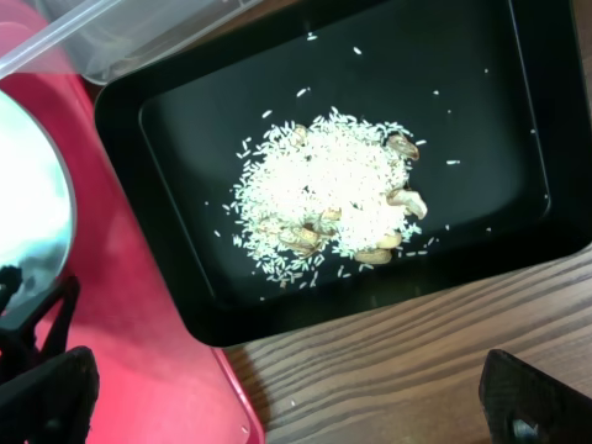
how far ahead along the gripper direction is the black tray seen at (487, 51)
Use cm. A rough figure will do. 19cm
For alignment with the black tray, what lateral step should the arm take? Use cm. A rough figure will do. 12cm right
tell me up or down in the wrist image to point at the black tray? up
